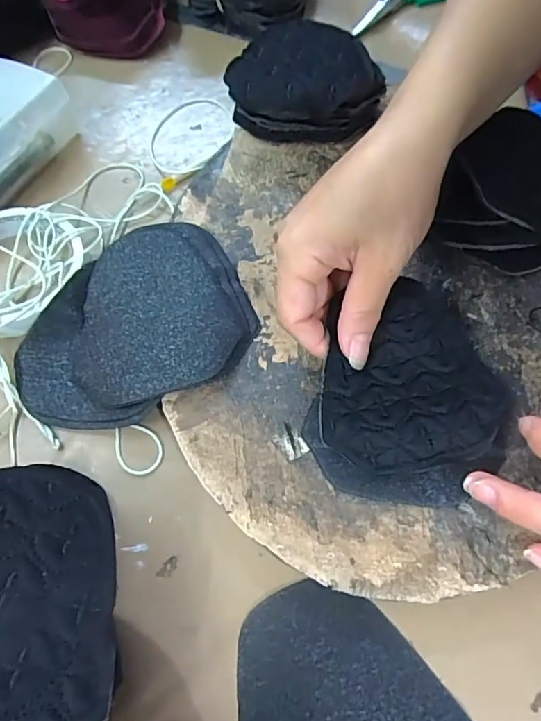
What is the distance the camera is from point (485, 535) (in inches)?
8.74

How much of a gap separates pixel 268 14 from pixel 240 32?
1.21 inches

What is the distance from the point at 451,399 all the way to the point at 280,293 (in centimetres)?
10.5

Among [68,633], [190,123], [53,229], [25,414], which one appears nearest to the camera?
[68,633]

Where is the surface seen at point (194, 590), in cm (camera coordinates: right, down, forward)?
(-3.7, 11.2, 23.4)

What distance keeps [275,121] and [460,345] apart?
205 mm

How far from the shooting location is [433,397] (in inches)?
9.66

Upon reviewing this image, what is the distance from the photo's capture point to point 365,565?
22.0 cm

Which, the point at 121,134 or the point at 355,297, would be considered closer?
the point at 355,297

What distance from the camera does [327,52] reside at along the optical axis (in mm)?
336

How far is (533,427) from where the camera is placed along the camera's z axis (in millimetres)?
220

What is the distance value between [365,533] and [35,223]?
0.276m

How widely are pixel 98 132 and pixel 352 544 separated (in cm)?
35.6

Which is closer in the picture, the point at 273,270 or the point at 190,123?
the point at 273,270

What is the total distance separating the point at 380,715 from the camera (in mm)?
204

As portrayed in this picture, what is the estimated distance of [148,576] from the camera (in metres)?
0.237

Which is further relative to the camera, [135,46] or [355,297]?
[135,46]

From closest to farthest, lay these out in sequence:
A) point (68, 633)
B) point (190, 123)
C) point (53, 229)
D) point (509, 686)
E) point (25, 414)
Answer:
point (68, 633), point (509, 686), point (25, 414), point (53, 229), point (190, 123)

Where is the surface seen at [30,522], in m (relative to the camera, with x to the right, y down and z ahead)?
(-0.097, 0.066, 0.200)

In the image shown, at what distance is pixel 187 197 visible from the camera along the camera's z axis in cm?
33.1

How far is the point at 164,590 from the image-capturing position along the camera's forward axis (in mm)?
234

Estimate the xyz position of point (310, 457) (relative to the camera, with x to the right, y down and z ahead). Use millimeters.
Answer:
(21, 50, 245)

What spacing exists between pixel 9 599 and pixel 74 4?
426 millimetres
